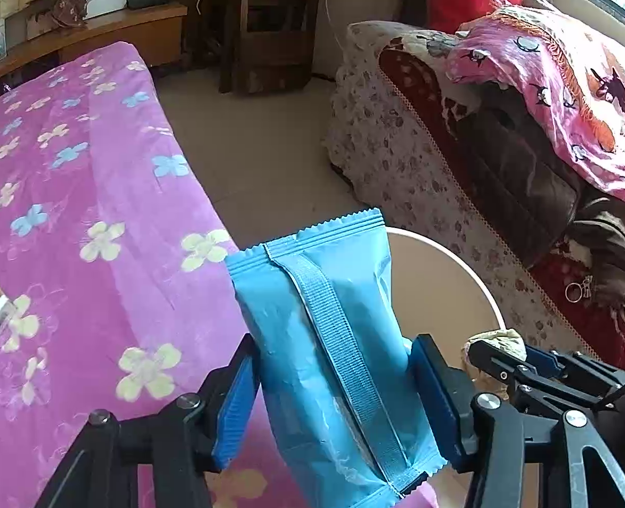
the camera and point 469,257 less than 19 inches apart? -> No.
depth from camera for point 550,488
Tell me briefly. -> Maybe 1.7 inches.
Quick sanity check: point 279,61 more than 26 inches out from the camera? -> Yes.
What's the as-the-crow-flies distance from point 416,406 to point 279,61? Tell me briefly. -> Roughly 54.2 inches.
What is the depth separation between point 427,407 and point 437,136, the farther of the two? Tell me briefly. -> Point 437,136 is 18.3 inches farther back.
Along the viewing direction, how far away is point 416,406? Tell me briefly. -> The camera is 4.1 inches from point 416,406.
In this photo, does point 253,146 lie less than 90 inches from the point the shot was taken from? -> Yes.
